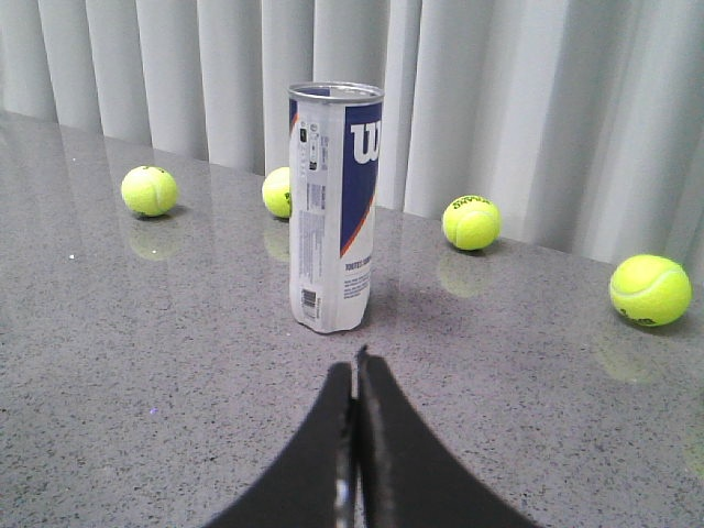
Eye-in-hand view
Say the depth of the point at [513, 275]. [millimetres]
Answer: 608 mm
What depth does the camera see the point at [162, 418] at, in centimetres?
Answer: 38.4 cm
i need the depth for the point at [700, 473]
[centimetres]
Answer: 35.7 cm
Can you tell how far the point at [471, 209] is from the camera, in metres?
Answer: 0.636 m
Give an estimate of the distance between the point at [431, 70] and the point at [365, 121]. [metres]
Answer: 0.322 m
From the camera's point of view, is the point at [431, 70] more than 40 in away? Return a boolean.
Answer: false
